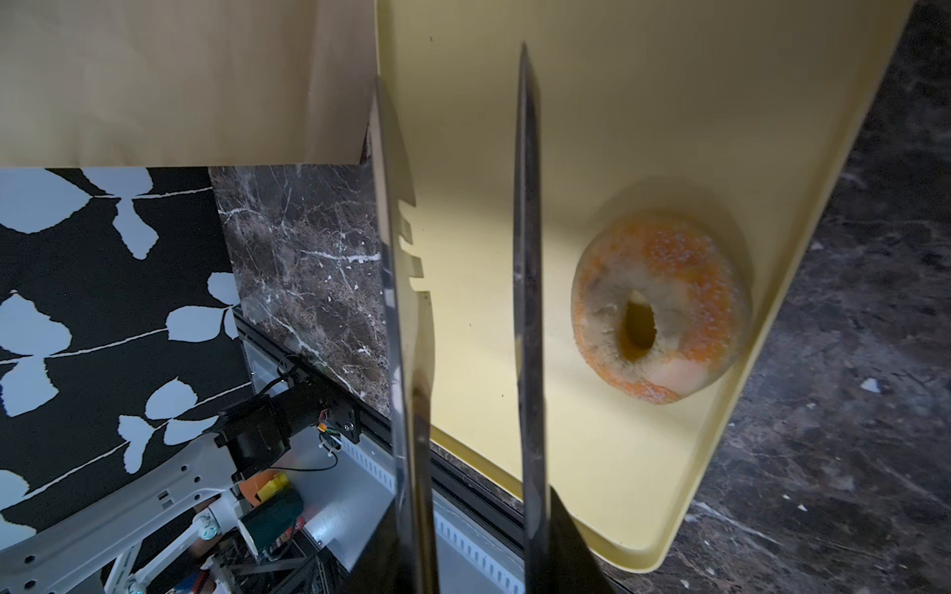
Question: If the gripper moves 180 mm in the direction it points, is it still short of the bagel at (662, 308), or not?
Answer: No

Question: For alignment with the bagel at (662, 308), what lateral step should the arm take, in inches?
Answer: 3.7 in to the right

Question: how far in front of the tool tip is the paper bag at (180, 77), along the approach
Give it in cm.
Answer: 16.6 cm

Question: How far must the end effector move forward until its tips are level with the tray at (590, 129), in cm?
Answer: 15.2 cm

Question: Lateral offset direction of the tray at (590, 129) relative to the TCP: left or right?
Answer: Right

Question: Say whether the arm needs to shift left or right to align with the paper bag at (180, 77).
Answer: Left

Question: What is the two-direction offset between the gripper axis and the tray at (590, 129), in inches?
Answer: 2.6 in to the right and 3.4 in up

